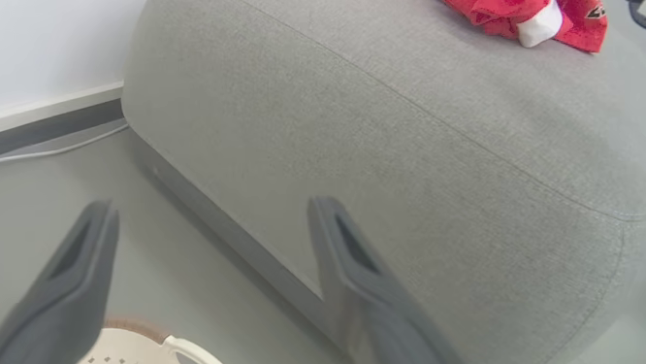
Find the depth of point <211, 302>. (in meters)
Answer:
~0.583 meters
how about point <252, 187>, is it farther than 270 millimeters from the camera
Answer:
yes
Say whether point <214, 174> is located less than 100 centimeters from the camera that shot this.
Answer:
yes
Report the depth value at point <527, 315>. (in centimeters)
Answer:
~40.2 centimeters
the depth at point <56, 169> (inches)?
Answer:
~25.2 inches
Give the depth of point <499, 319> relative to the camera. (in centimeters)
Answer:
~40.9 centimeters
